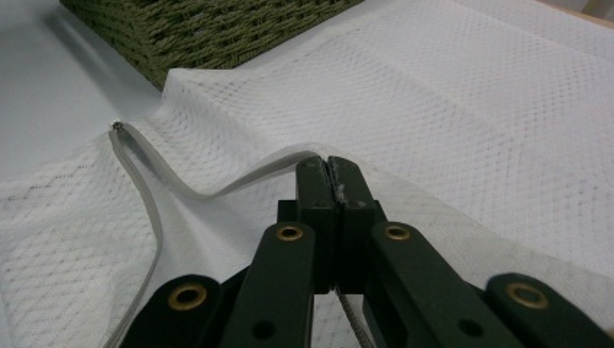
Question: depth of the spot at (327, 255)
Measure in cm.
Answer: 7.9 centimeters

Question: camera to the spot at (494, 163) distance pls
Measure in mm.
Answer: 198 millimeters

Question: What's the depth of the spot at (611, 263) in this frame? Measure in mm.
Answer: 157 millimeters

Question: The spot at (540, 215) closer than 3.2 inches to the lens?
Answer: No

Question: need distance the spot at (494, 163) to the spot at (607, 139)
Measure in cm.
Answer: 8.2 centimeters

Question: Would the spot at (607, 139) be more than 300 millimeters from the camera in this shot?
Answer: No

